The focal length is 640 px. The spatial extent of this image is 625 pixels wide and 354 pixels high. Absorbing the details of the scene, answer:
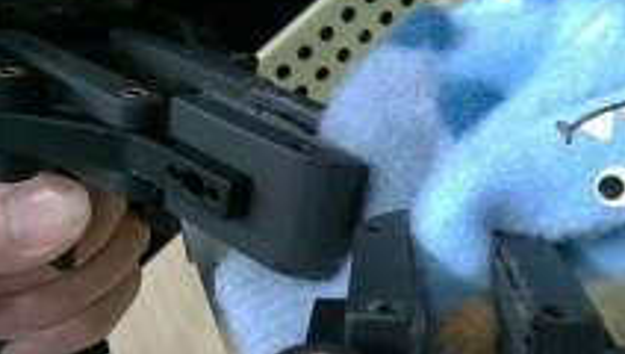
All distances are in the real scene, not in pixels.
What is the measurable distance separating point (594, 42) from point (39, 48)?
0.11 metres

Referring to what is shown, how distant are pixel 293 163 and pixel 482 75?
0.04 meters

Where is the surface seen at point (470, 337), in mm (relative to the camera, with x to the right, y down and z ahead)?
(21, 21, 81)

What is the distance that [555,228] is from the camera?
82 mm

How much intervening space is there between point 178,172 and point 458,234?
61mm

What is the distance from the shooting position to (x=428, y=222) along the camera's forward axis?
0.278ft

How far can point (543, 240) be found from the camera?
0.08m

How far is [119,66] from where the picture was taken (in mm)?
174

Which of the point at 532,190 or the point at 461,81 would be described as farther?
the point at 461,81

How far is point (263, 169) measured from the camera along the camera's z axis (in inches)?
4.54

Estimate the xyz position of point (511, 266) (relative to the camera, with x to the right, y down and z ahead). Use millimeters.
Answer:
(24, 11, 75)

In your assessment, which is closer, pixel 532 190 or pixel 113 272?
pixel 532 190

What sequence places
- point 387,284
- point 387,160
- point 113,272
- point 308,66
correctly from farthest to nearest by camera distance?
point 308,66, point 113,272, point 387,160, point 387,284

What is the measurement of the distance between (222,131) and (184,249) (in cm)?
31.4

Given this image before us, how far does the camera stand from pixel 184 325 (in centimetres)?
37.6

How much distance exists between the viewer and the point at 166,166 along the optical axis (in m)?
0.12

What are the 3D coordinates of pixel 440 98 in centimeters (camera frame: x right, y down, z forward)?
(2.5, -1.5, 12.5)

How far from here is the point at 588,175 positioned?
0.261 feet

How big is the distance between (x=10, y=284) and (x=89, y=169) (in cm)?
6.9

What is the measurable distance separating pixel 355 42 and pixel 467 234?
27.7 centimetres

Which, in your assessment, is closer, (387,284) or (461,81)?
(387,284)

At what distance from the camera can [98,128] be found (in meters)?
0.13

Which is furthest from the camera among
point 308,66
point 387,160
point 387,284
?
point 308,66
